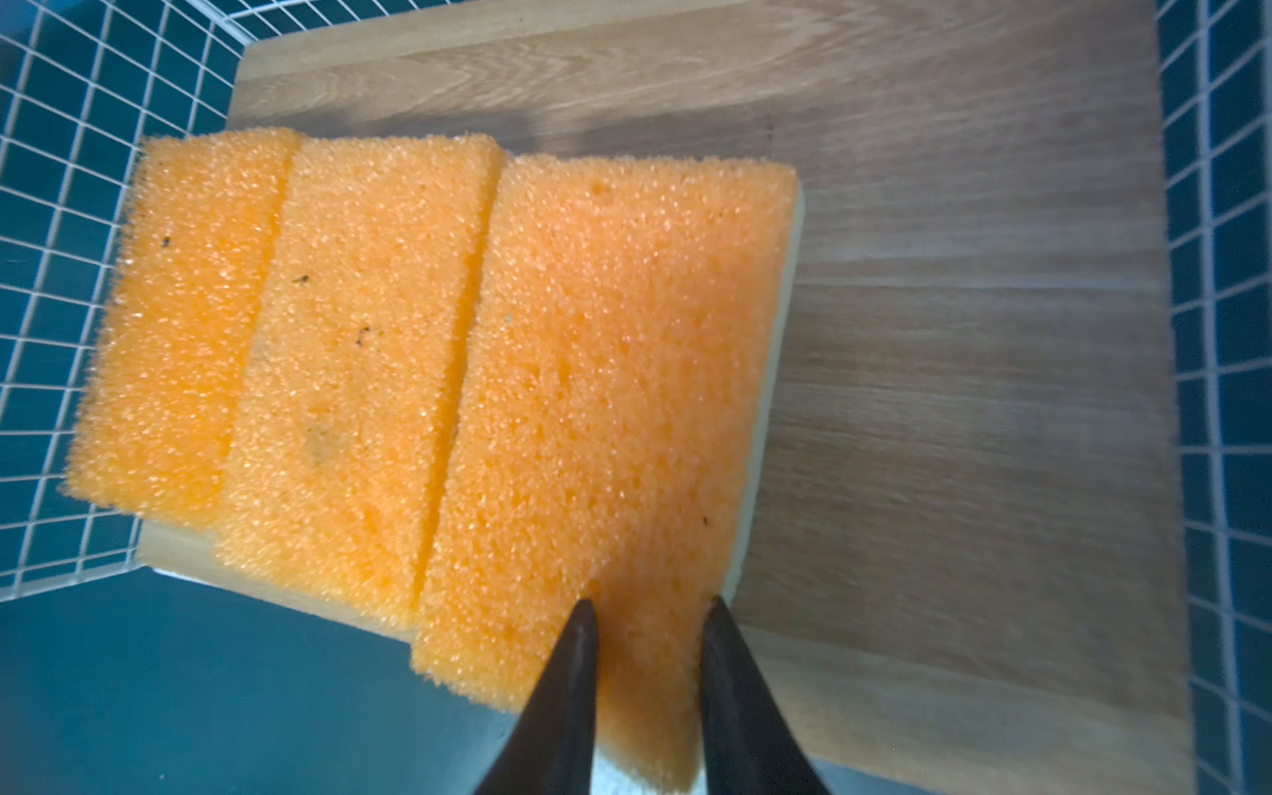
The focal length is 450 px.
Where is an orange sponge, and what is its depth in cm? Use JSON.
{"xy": [625, 352], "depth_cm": 9.8}
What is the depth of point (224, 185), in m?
0.141
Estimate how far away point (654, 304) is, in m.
0.098
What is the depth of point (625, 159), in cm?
10.7
